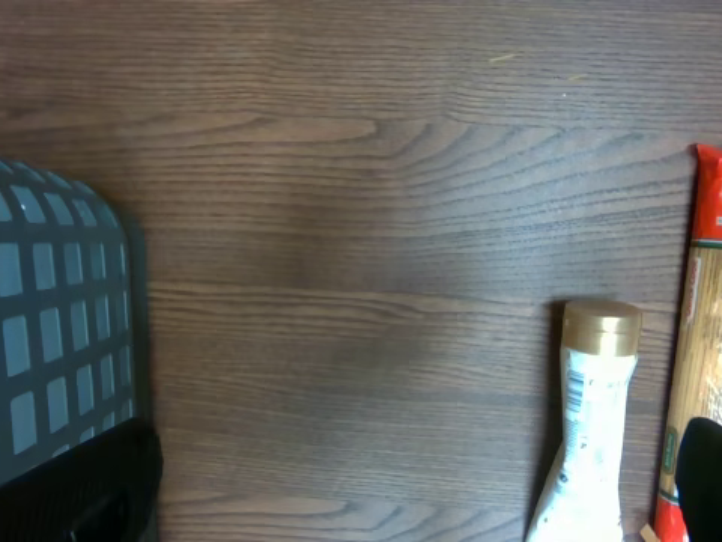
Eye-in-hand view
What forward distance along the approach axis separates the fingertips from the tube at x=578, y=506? 5.9 inches
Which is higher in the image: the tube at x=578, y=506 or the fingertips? the fingertips
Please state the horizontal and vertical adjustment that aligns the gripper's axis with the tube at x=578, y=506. 4.4 inches right / 8.2 inches down
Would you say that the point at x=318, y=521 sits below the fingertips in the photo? yes
